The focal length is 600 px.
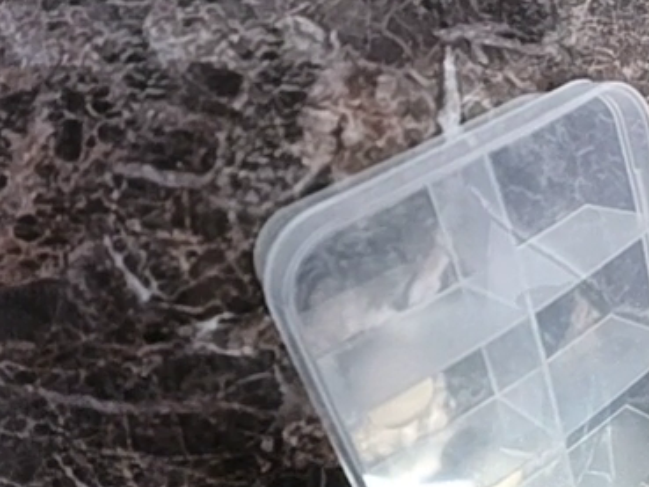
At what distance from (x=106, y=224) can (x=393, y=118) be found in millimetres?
46

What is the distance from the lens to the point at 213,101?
84 millimetres

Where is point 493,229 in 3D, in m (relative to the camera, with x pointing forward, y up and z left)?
(0.107, 0.002, -0.031)

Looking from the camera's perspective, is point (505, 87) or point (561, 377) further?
point (561, 377)

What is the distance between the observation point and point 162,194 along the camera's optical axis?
84 millimetres

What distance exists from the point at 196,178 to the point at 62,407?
41mm

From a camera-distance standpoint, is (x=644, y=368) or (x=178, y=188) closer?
(x=178, y=188)

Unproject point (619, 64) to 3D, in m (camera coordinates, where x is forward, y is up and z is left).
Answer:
(0.107, 0.034, -0.059)

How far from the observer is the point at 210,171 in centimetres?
8.6

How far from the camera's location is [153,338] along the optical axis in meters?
0.088

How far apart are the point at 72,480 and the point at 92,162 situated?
0.051 meters

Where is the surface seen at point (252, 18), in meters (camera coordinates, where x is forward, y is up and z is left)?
(0.083, 0.033, 0.010)

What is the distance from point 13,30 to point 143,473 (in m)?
0.071

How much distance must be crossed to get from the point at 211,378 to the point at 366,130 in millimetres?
45

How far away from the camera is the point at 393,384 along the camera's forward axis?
0.363 feet

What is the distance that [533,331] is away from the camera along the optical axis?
0.116m

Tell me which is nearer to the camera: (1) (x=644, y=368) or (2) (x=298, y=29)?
(2) (x=298, y=29)

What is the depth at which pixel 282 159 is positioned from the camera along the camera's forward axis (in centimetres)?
8.9

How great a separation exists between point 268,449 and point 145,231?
0.137 ft

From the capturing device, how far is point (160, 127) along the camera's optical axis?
82 mm

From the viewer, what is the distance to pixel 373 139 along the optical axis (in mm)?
93
